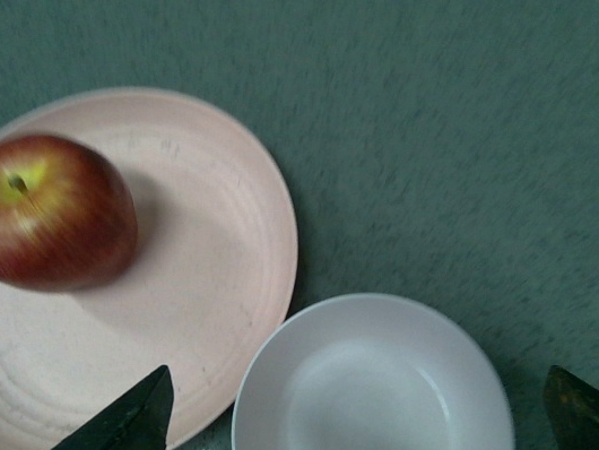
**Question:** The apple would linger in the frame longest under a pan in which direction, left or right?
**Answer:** left

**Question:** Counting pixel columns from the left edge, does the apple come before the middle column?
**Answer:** yes

